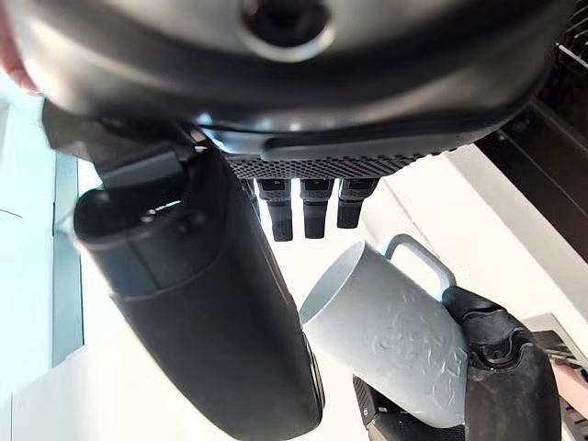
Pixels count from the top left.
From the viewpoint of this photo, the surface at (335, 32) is 0.040 m away.
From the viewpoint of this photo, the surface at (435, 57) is 0.045 m away.
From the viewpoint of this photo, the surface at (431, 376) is 0.123 m away.
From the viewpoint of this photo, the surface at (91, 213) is 0.053 m away.
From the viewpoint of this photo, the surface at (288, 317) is 0.075 m away.
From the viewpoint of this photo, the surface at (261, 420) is 0.078 m away.
